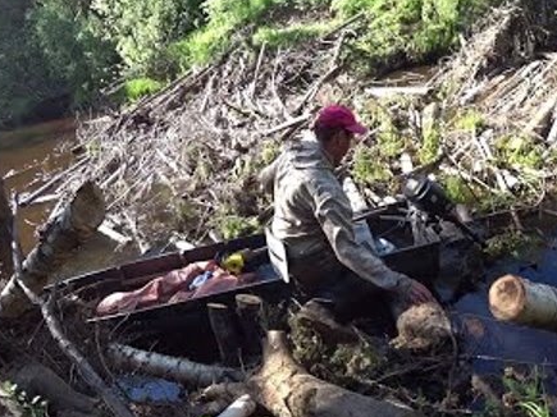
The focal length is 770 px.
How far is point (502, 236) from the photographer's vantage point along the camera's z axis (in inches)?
324

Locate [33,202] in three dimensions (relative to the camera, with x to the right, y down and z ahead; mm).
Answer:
(-3840, -92, 12312)

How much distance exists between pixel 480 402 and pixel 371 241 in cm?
197

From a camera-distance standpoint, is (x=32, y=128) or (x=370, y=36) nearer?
(x=370, y=36)

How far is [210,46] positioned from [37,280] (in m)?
13.8

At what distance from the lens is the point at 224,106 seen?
13.4 meters

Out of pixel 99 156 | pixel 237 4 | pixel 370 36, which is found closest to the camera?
pixel 99 156

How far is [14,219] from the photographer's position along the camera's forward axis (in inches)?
251

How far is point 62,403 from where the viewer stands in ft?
18.9

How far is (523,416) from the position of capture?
5058 millimetres

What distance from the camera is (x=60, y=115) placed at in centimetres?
2572

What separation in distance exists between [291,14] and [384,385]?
15.1 m

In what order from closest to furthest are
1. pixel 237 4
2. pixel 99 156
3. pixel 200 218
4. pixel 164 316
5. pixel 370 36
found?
pixel 164 316 < pixel 200 218 < pixel 99 156 < pixel 370 36 < pixel 237 4

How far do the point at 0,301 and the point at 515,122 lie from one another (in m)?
7.58

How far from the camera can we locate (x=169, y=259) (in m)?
7.74

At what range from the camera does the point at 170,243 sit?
9637mm

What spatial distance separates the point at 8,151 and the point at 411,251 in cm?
1643

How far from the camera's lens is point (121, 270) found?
7611mm

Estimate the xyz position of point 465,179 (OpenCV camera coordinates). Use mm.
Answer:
(2347, -362, 9533)

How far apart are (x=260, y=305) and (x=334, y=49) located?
33.4 ft

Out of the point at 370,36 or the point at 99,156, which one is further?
the point at 370,36

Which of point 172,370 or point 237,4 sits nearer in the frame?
point 172,370

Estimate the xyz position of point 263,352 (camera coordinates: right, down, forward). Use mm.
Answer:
(-115, 1092, 5848)
